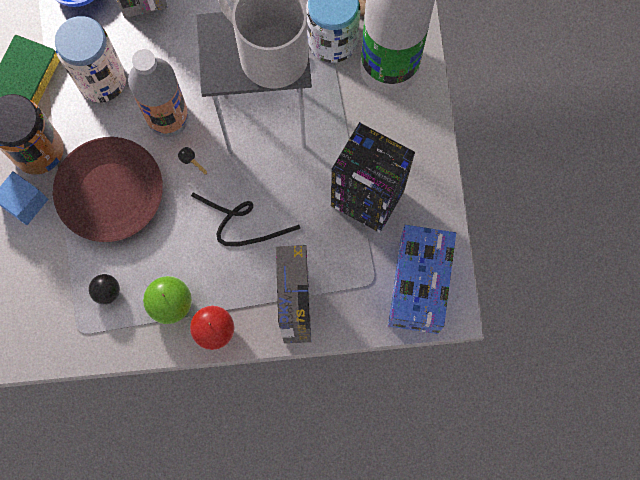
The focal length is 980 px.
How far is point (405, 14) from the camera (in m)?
1.22
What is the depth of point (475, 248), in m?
2.35
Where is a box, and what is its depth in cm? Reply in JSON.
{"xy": [370, 177], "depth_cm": 123.9}
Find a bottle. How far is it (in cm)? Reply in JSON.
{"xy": [158, 94], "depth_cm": 129.8}
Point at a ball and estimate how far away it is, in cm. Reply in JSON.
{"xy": [104, 289], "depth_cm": 134.3}
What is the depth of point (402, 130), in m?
1.44
